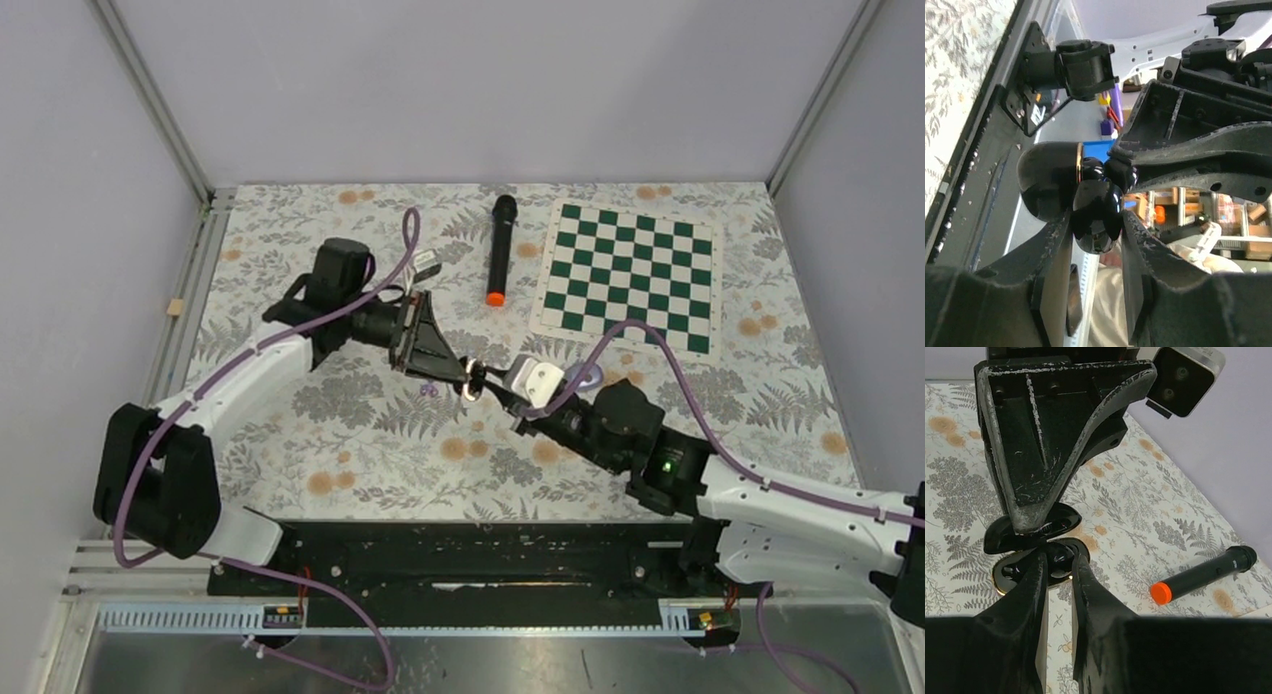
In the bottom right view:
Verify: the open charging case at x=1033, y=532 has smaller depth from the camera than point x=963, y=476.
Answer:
Yes
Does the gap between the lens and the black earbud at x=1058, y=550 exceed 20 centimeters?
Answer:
No
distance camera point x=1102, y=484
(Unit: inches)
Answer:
23.6 inches
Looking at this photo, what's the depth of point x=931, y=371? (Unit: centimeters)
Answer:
60.7 centimeters
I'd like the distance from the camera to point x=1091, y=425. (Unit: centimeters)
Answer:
16.5 centimeters
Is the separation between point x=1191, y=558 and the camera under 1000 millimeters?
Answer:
Yes
